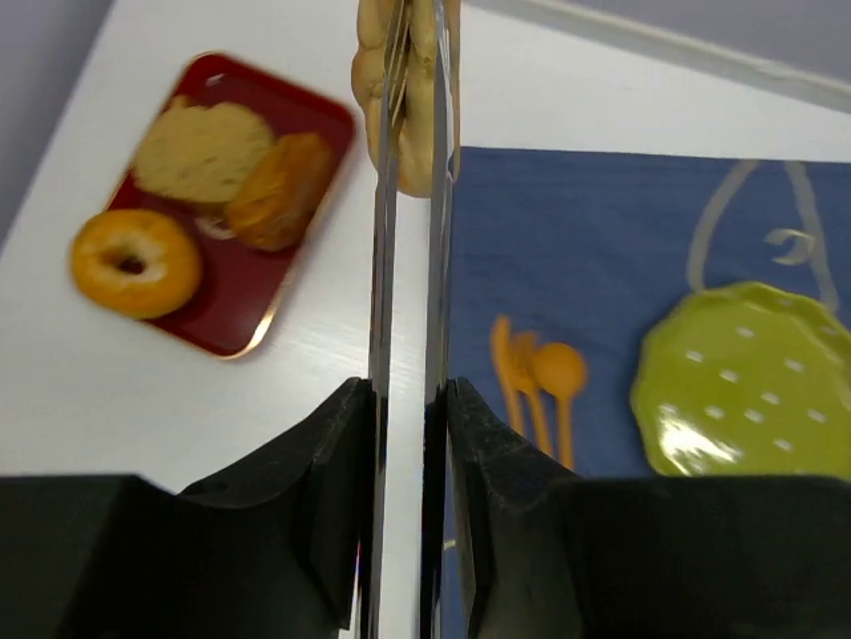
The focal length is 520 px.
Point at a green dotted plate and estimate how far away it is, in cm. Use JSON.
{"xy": [742, 389], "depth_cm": 41.6}
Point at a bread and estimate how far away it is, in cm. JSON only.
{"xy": [270, 213], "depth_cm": 39.2}
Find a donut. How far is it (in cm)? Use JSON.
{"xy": [134, 258], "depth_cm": 40.4}
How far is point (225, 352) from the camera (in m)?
0.420
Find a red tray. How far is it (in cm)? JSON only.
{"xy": [226, 320], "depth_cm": 42.6}
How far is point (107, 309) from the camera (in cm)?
39.8
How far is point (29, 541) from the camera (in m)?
0.032
